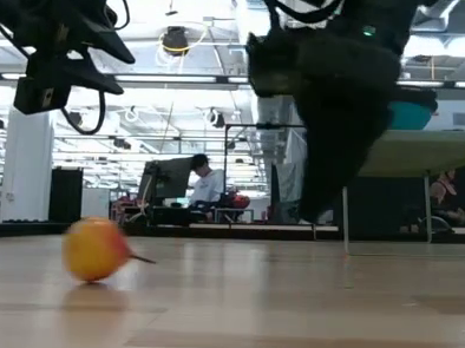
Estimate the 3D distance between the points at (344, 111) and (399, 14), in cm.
9.7
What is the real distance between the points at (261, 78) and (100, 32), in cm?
16.9
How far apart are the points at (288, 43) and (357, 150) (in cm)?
8.7
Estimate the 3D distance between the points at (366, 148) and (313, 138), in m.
0.03
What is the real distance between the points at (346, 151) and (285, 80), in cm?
8.5
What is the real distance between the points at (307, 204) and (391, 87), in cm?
9.5
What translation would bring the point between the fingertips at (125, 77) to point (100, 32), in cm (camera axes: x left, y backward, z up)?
1.5, 2.0, 3.5
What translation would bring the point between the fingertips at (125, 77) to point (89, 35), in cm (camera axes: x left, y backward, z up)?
2.4, 2.5, 3.0
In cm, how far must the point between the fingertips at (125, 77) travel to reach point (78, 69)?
5.1
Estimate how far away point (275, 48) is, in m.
0.26
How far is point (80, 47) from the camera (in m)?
0.44
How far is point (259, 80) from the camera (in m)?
0.29
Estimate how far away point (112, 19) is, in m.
0.43
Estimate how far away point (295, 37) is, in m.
0.27
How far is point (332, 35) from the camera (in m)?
0.20
